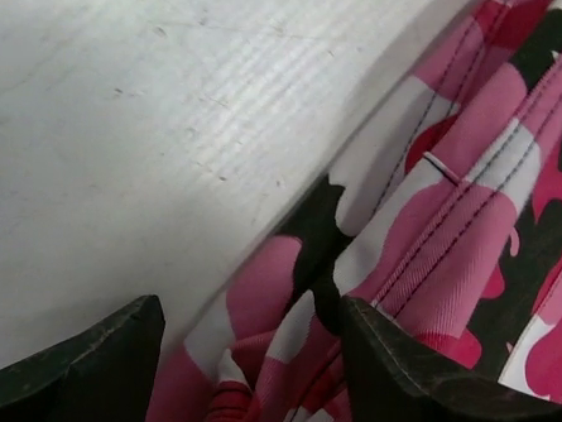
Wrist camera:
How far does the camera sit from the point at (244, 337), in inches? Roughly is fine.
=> 6 in
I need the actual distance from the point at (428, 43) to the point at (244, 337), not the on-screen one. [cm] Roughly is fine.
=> 11 cm
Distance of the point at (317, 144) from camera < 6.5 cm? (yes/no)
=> No
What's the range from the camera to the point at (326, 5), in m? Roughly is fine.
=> 0.15 m
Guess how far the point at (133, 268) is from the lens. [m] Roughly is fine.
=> 0.14 m
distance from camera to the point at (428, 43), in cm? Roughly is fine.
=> 17 cm
